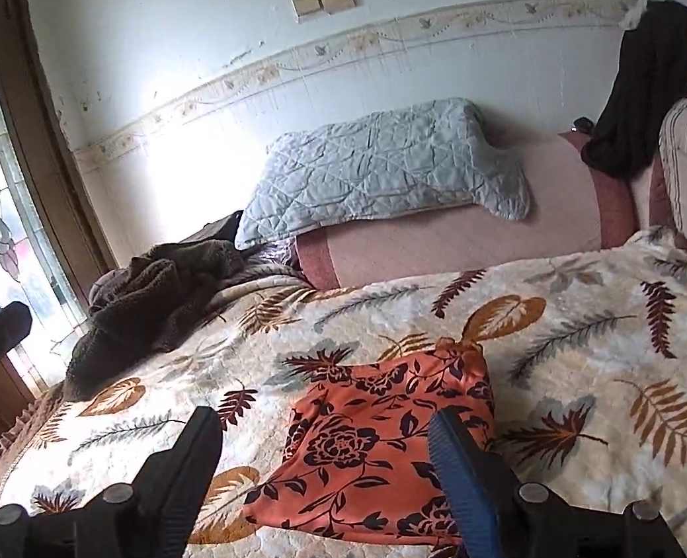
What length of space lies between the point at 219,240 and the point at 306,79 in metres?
0.53

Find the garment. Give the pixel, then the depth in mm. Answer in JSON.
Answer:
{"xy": [381, 447], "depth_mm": 405}

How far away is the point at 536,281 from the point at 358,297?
367 mm

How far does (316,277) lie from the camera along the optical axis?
992 millimetres

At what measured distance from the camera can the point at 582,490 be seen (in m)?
0.32

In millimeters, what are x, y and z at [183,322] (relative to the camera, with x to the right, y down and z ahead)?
(-364, 96, 874)

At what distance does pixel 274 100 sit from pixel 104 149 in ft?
2.39

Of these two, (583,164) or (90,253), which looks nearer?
(583,164)

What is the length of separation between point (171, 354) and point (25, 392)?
26.13 inches

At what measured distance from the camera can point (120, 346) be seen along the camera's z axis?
2.580 ft

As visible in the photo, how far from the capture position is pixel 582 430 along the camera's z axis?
1.276 feet

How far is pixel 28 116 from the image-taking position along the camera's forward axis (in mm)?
1047

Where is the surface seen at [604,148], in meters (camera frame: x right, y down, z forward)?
(0.587, -0.300, 0.743)

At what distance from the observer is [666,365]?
0.42m

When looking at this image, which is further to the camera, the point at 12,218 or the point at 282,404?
the point at 12,218

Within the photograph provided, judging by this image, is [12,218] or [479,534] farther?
[12,218]

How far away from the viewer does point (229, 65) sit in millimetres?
1088

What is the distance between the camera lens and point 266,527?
0.38 metres
